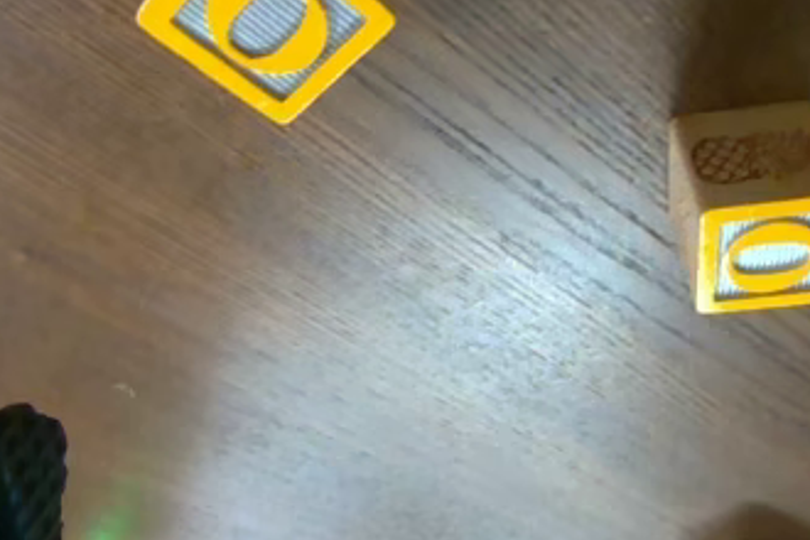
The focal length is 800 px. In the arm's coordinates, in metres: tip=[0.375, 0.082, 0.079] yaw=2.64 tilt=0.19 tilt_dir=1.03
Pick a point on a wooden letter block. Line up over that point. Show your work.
Wooden letter block: at (767, 197)
Spot straight below the gripper: (455, 69)
Offset right in the image ≈ 0.059 m
Offset up in the image ≈ -0.009 m
Image right, in the arm's axes = (cos(yaw), sin(yaw)) = (cos(2.64), sin(2.64)) = (-0.877, 0.481)
Image up, in the arm's axes = (-sin(yaw), cos(yaw)) = (-0.481, -0.877)
Move = offset right * image right + offset up * image up = 0.059 * (-0.877, 0.481) + (-0.009) * (-0.481, -0.877) = (-0.047, 0.036) m
Goal = tip + move = (0.375, 0.082) + (-0.047, 0.036) = (0.328, 0.118) m
Length of the move = sqrt((-0.047)^2 + 0.036^2) = 0.059 m
Lined up to begin with (within 0.02 m)? 0.059 >= 0.02, so no
